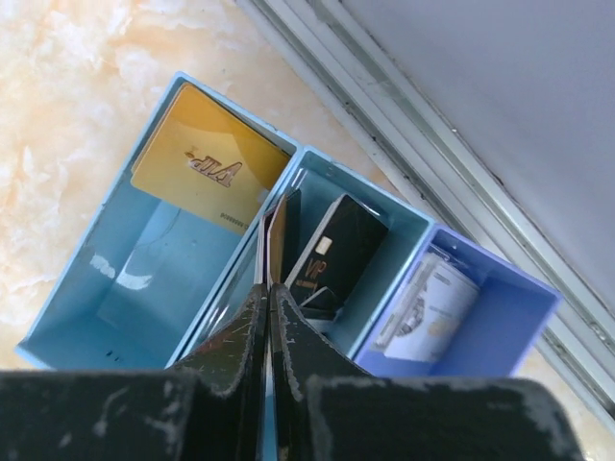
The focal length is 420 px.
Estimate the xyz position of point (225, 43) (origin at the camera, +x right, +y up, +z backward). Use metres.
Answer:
(-0.055, 0.124, -0.271)

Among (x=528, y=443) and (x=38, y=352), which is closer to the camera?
(x=528, y=443)

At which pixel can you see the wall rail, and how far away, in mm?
[411, 134], 319 mm

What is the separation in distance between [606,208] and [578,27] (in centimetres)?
11.7

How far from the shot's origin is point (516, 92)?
0.228 m

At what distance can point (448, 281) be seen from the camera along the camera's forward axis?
0.225 meters

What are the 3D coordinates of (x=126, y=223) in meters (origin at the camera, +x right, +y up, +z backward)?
(-0.109, 0.004, -0.243)

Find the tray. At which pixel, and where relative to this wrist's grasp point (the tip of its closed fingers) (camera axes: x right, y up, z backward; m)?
[134, 287], offset (-0.105, -0.017, -0.127)

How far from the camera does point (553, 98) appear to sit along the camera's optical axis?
0.678 ft

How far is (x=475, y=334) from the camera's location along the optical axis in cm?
23.8

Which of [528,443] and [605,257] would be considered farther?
[605,257]

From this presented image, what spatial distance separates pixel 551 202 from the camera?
28.5 centimetres

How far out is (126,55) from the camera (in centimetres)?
27.0

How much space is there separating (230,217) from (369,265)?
8.0 cm

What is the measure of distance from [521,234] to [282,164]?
0.212 meters

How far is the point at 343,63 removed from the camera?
30.6cm

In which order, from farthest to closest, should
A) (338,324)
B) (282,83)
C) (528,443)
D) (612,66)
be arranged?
(282,83) > (338,324) > (612,66) > (528,443)

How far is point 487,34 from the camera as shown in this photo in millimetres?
212
